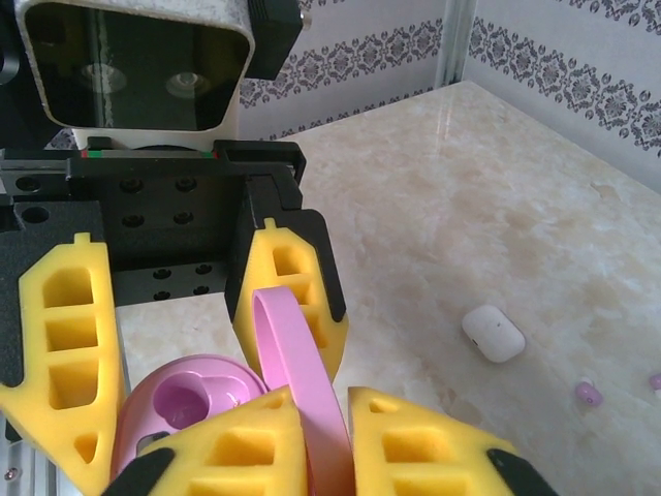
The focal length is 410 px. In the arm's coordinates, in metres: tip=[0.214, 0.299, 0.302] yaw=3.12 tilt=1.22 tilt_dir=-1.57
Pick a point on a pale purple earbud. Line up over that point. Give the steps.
Pale purple earbud: pixel (588, 393)
Where the gripper would land: (333, 405)
Error right in the picture ≈ 0.223 m
Error up in the picture ≈ 0.125 m
Picture right, in the arm's axes = (cos(yaw), sin(yaw)) = (cos(3.12), sin(3.12)) = (-1.000, 0.022)
Picture up, in the arm's axes = (-sin(yaw), cos(yaw)) = (-0.022, -1.000)
Move = error right × picture right + error up × picture up = 0.223 × (-1.000, 0.022) + 0.125 × (-0.022, -1.000) = (-0.226, -0.120) m
Goal = tip + move = (0.214, 0.299) + (-0.226, -0.120) = (-0.012, 0.179) m
Distance to move = √((-0.226)² + (-0.120)²) = 0.256 m
Already lined up (within 0.02 m)? 0.256 ≥ 0.02, so no
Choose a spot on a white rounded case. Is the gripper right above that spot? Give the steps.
White rounded case: pixel (494, 334)
Where the gripper would land: (333, 405)
Error right in the picture ≈ 0.149 m
Error up in the picture ≈ 0.182 m
Picture right, in the arm's axes = (cos(yaw), sin(yaw)) = (cos(3.12), sin(3.12)) = (-1.000, 0.022)
Picture up, in the arm's axes = (-sin(yaw), cos(yaw)) = (-0.022, -1.000)
Move = error right × picture right + error up × picture up = 0.149 × (-1.000, 0.022) + 0.182 × (-0.022, -1.000) = (-0.153, -0.179) m
Goal = tip + move = (0.214, 0.299) + (-0.153, -0.179) = (0.061, 0.120) m
Distance to move = √((-0.153)² + (-0.179)²) = 0.235 m
Lined up (within 0.02 m)? 0.235 ≥ 0.02, so no
